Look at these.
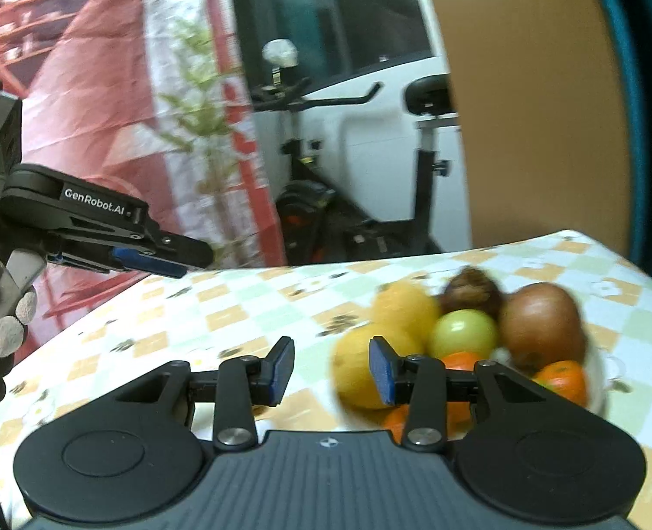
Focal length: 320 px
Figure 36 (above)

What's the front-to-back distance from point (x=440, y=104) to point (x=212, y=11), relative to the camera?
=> 17.6 centimeters
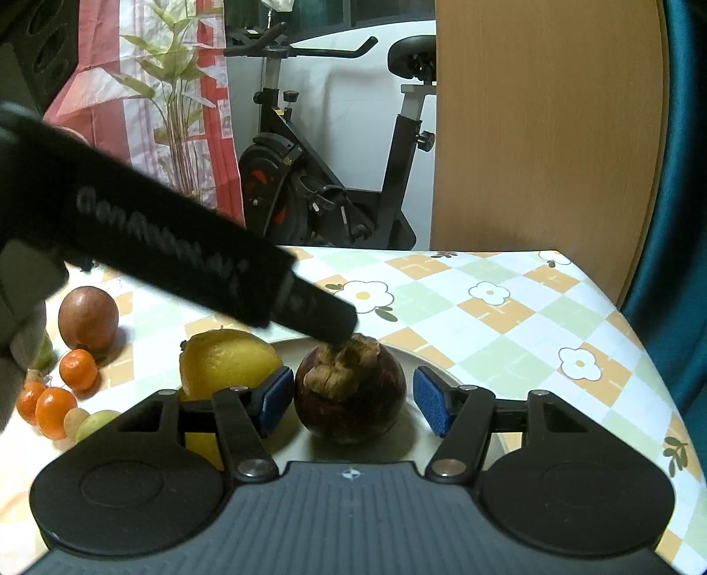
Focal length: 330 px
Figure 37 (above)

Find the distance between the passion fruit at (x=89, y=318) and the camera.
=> 20.7 centimeters
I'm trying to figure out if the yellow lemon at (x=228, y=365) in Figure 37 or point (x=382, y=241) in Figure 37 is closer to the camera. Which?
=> the yellow lemon at (x=228, y=365) in Figure 37
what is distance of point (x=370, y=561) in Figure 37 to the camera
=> 3.4 centimeters
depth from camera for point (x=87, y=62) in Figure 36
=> 65.7 centimeters
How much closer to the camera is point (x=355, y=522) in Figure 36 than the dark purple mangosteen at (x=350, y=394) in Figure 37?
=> 8.2 centimeters
